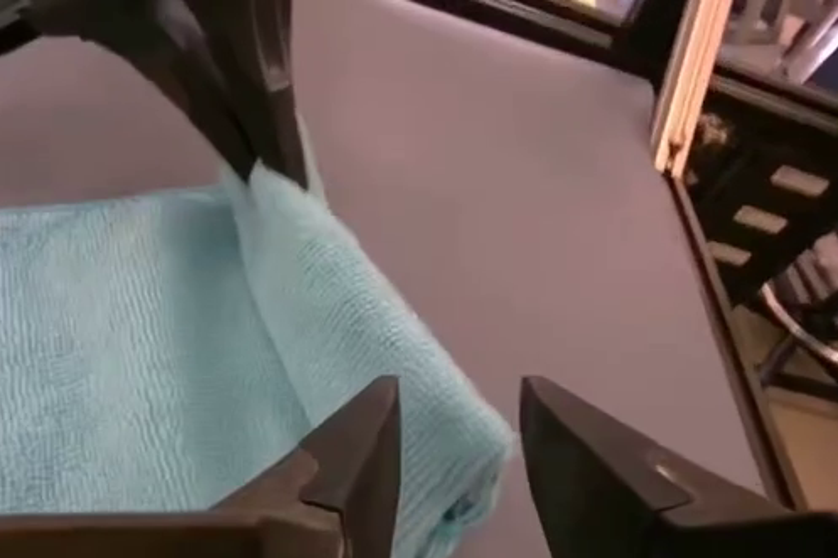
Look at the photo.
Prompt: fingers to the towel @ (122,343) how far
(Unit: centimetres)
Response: 11.7 cm

